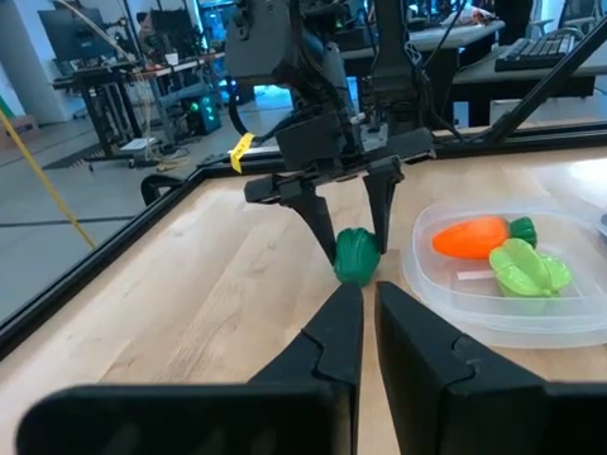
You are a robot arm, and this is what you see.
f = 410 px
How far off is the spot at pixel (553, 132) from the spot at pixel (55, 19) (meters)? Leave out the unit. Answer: 4.405
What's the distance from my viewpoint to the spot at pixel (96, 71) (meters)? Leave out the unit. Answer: 3.846
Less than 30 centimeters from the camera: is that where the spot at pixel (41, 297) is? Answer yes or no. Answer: No.
